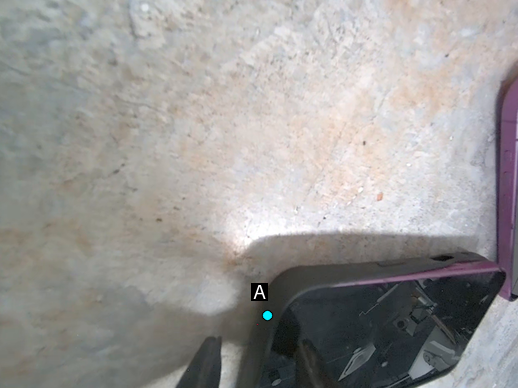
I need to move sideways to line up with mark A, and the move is 0.4 centimeters to the right.
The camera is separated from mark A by 9.7 centimeters.
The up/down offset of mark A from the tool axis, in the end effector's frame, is 0.8 centimeters up.
